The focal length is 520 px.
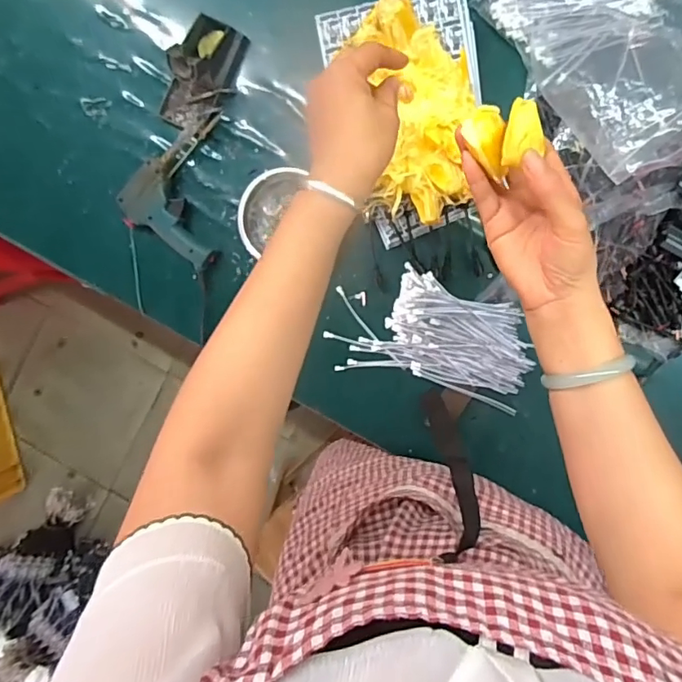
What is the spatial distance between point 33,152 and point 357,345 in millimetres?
533

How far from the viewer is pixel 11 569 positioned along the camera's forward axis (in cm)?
161.4

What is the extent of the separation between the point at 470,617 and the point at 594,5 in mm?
663

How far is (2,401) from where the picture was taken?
1.61m

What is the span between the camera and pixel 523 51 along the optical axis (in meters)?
0.59

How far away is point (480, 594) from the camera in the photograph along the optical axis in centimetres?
26.1

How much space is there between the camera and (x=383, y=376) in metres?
0.72

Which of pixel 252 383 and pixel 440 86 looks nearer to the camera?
pixel 252 383

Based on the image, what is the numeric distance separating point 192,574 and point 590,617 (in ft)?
0.65

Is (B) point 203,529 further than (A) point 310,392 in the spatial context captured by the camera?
No

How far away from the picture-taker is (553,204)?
32.4cm

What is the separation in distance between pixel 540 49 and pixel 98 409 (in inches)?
58.26

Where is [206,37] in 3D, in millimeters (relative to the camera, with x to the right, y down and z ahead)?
(-176, -414, 688)

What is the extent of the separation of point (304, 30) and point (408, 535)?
64.6cm

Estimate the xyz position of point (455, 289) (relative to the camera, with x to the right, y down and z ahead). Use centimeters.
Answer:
(15.7, -7.2, 66.5)

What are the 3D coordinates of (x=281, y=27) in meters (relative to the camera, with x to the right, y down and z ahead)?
(-0.076, -0.430, 0.678)

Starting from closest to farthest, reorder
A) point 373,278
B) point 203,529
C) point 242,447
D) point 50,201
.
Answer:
point 203,529
point 242,447
point 373,278
point 50,201

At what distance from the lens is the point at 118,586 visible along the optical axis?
288 mm

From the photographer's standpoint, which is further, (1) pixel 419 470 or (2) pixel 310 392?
(2) pixel 310 392

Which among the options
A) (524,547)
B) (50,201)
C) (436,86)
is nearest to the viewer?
(524,547)

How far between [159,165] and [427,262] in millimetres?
380

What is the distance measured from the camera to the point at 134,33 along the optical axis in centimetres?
71.7

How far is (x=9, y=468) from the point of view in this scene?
161.2 centimetres
